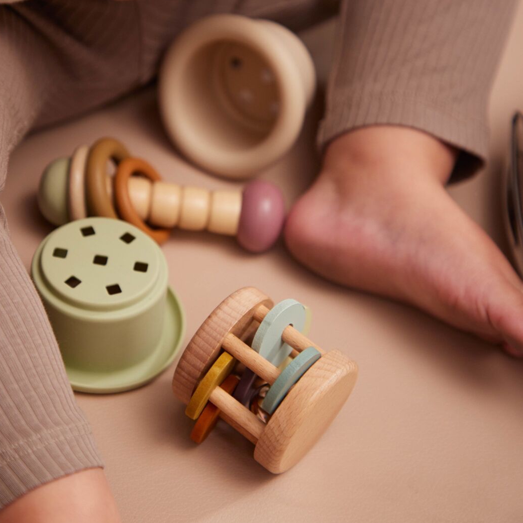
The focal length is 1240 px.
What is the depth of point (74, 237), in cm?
57.0
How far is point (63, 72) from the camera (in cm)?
63.7
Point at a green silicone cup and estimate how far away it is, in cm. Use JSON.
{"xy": [108, 304], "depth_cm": 53.9}
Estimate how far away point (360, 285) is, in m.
0.613
